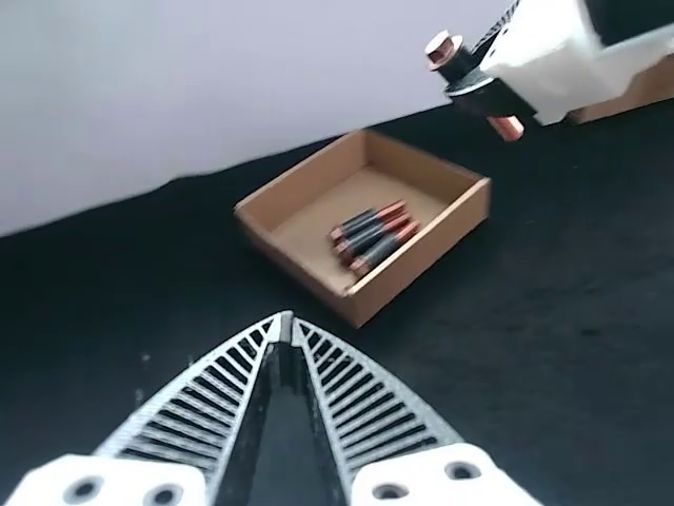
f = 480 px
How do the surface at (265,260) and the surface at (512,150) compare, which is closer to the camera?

the surface at (265,260)

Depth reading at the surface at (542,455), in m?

approximately 0.264 m

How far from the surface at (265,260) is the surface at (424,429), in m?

approximately 0.315 m

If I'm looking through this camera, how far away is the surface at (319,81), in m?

approximately 0.484 m

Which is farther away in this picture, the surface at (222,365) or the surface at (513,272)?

the surface at (513,272)

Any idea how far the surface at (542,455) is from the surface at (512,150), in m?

approximately 0.308 m

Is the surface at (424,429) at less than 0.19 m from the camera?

yes

